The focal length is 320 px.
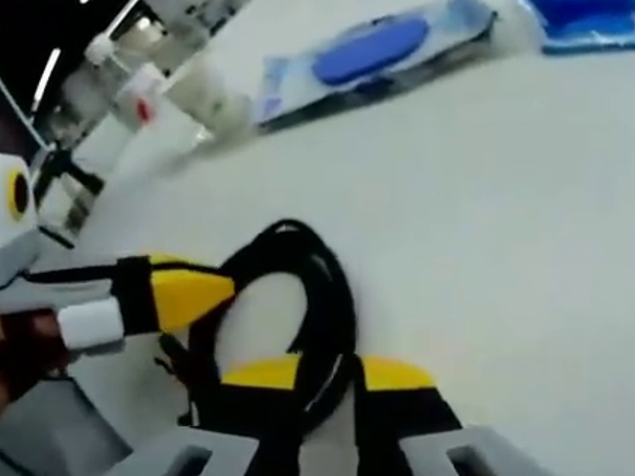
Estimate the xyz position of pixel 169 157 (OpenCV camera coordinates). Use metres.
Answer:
(-0.193, -0.102, 0.375)

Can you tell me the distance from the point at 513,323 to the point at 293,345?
0.313ft

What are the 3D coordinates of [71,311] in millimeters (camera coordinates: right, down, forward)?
(-106, 34, 105)

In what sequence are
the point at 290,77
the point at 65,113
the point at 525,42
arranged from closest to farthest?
the point at 525,42, the point at 290,77, the point at 65,113

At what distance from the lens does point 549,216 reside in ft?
0.356

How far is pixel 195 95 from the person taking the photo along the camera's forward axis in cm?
25.0

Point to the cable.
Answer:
[306,285]

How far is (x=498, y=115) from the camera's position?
14.5 centimetres

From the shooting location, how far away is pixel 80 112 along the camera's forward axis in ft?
12.226

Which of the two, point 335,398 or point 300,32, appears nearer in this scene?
point 335,398

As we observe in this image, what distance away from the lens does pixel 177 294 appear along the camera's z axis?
14.6cm

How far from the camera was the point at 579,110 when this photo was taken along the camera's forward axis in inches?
4.58

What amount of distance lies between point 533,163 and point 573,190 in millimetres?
25

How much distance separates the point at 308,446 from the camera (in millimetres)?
116

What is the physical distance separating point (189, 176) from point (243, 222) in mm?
132

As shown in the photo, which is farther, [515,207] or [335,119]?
[335,119]

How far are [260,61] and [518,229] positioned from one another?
15.73 inches

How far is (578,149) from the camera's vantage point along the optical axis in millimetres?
110
